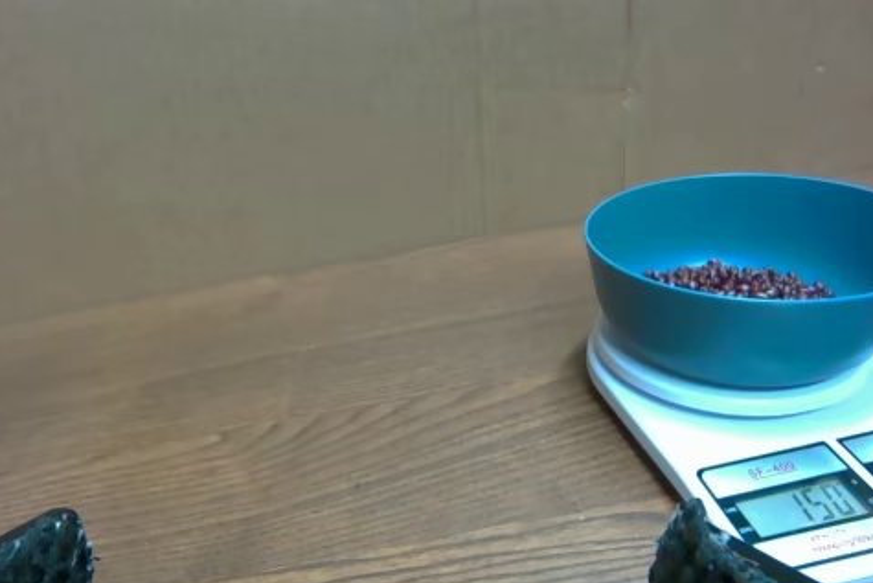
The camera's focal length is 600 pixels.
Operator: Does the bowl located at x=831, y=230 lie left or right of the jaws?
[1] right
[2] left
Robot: 1
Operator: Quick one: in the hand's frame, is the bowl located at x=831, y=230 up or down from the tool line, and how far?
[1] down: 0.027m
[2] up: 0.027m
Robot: 1
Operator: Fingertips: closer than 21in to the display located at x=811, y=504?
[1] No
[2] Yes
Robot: 2
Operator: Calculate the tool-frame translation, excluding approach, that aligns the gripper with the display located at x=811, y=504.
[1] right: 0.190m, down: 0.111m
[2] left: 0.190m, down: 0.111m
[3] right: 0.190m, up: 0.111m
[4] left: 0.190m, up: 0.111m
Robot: 1
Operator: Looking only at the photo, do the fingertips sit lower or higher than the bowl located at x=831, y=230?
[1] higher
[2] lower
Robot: 2
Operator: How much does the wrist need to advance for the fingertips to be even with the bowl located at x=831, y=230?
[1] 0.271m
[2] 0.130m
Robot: 1
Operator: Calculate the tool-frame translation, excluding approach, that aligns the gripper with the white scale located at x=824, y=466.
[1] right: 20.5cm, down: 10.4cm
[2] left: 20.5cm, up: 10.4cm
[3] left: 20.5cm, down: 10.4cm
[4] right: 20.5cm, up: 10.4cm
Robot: 1
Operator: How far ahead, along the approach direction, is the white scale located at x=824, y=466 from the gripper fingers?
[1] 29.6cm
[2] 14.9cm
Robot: 2
